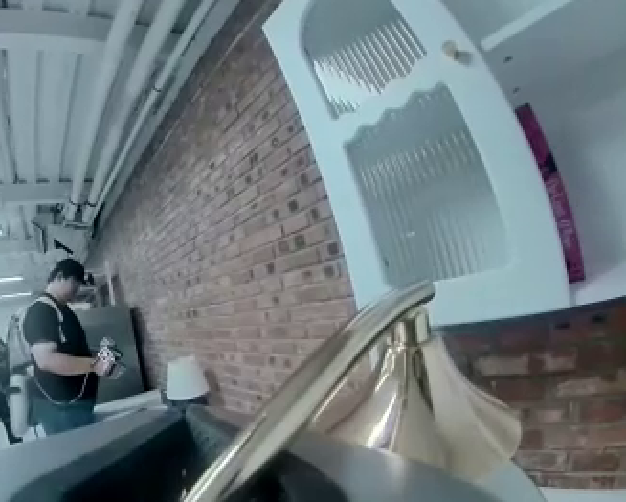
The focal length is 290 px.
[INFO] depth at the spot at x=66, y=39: 888 mm.
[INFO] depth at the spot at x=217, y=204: 1280 mm.
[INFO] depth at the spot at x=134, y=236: 2066 mm.
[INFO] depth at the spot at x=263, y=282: 1128 mm.
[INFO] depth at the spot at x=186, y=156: 1430 mm.
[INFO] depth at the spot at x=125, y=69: 1132 mm.
